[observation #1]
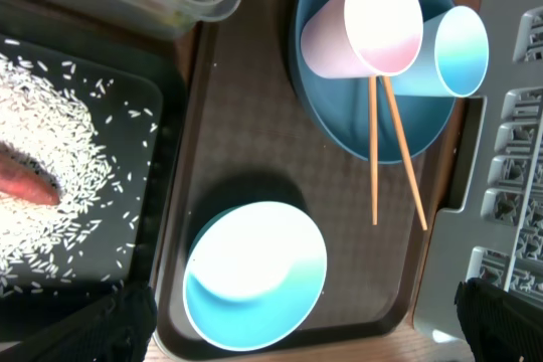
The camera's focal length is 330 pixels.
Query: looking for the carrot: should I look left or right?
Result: Left
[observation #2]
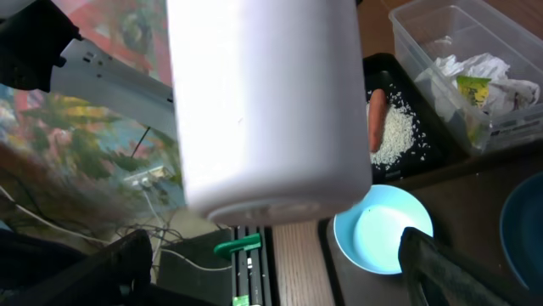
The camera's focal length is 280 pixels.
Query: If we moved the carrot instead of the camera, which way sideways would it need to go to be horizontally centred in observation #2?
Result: Left
